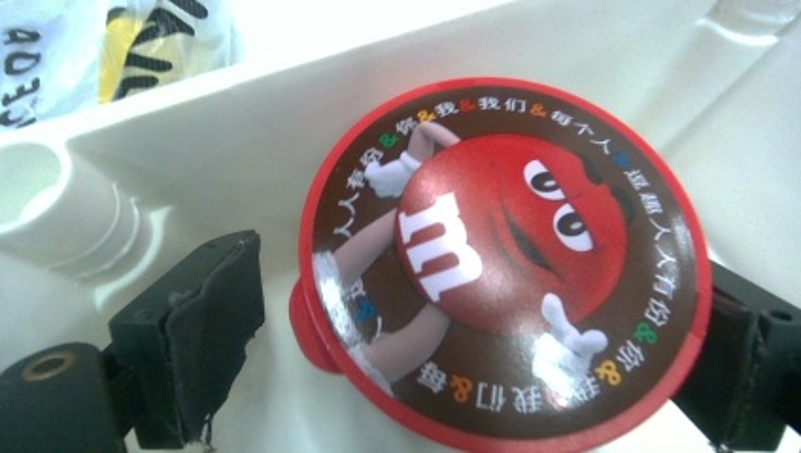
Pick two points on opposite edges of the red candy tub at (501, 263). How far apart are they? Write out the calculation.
Actual size ≈ 5.7 cm
Edges: (301, 239), (709, 294)
Size in pixels = √((709 − 301)² + (294 − 239)²) = 412 px
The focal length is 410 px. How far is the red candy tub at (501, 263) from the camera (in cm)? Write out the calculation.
Depth = focal length × actual size / size in pixels = 410 × 5.7 / 412 = 5.7 cm
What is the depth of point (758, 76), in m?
0.116
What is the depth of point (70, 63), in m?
0.171
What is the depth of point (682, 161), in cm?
14.4
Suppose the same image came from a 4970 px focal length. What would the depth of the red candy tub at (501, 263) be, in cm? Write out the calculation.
Depth = focal length × actual size / size in pixels = 4970 × 5.7 / 412 = 68.8 cm
